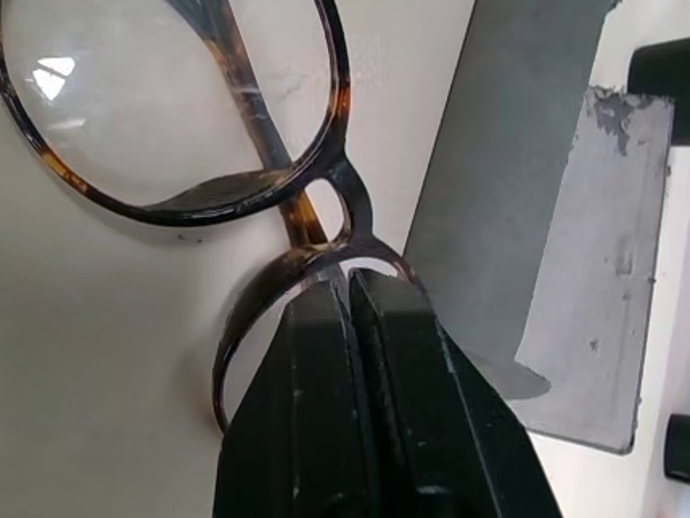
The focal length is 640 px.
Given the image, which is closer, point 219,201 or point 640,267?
point 219,201

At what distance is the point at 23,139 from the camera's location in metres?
0.082

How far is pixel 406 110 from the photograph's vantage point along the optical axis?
16.7 cm

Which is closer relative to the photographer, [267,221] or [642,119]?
[267,221]

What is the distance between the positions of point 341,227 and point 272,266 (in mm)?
18

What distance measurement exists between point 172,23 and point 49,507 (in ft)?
0.248

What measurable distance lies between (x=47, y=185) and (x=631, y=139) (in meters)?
0.237

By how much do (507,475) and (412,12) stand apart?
135mm

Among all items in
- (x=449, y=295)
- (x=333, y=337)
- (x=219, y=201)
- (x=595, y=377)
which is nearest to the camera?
(x=333, y=337)

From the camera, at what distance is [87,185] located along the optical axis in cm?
9.0

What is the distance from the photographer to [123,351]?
0.096 m

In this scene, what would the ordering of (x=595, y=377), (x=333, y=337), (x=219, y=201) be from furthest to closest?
(x=595, y=377) → (x=219, y=201) → (x=333, y=337)

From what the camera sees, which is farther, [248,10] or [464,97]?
[464,97]

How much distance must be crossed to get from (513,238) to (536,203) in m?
0.012

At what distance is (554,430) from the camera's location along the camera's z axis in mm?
220

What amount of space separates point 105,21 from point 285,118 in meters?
0.038

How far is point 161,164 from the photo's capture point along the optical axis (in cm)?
9.9

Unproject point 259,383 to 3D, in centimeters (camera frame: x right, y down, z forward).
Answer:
(-0.9, 1.4, 7.0)

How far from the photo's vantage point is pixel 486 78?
181mm

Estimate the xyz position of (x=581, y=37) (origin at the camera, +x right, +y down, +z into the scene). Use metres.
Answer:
(0.064, -0.060, 0.180)

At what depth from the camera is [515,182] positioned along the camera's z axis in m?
0.165

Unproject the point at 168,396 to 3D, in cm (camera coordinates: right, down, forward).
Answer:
(-3.0, 2.3, 10.4)

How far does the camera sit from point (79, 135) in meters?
0.089
